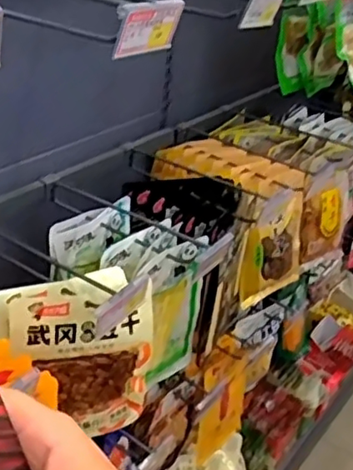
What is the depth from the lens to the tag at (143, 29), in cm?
51.8
